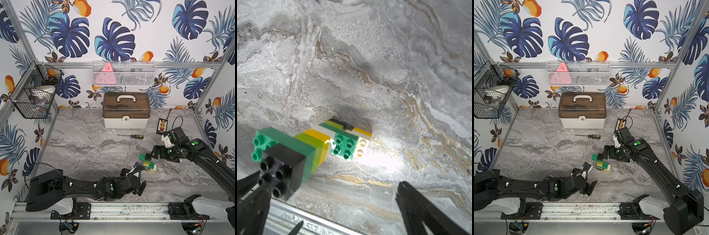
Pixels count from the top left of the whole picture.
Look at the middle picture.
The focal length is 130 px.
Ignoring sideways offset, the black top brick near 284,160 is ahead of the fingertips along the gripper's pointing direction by 19 millimeters.
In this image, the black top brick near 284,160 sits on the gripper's left.
